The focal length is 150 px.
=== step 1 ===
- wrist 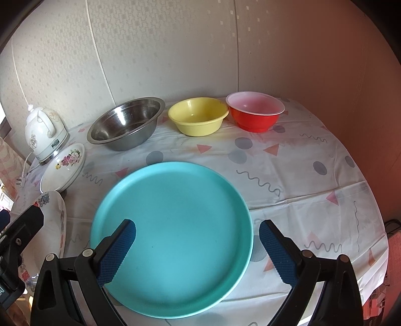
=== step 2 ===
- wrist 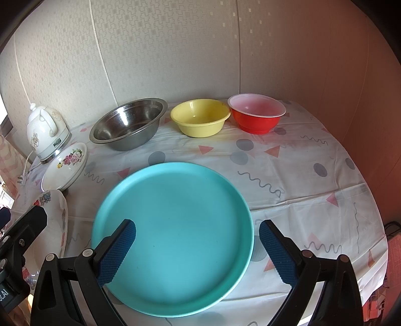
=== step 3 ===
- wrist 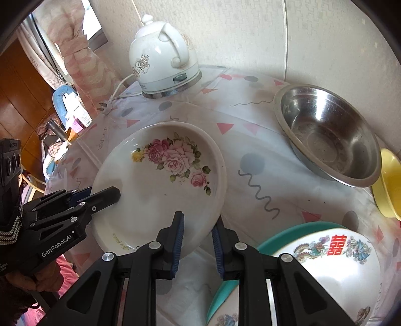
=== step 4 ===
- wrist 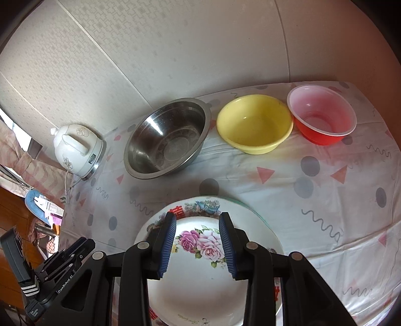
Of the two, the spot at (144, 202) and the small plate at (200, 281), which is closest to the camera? the small plate at (200, 281)
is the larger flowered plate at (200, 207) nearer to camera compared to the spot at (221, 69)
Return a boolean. True
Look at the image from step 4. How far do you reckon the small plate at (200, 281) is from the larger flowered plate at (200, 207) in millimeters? About 96 mm apart.
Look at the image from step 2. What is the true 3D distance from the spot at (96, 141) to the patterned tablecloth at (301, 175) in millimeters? Around 355 mm, point to point.
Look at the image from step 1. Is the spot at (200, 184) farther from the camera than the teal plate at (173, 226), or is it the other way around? The farther one is the spot at (200, 184).
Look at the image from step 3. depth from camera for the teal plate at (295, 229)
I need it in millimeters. Depth: 122 mm.
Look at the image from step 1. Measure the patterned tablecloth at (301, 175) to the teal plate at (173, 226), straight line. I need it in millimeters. Around 202 mm.
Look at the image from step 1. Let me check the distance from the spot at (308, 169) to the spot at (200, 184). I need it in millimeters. I'd say 180 mm.
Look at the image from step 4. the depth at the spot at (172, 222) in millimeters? It's about 105 mm away.
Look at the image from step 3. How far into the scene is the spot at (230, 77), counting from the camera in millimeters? It's 288 mm away.
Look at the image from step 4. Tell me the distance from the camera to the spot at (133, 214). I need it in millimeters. Its depth is about 265 mm.
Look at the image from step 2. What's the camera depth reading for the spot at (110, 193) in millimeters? Estimated at 204 mm.
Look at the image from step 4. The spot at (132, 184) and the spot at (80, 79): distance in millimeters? Estimated: 340 mm.
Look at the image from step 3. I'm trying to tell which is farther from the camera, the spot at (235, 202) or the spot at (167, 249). The spot at (235, 202) is more distant.
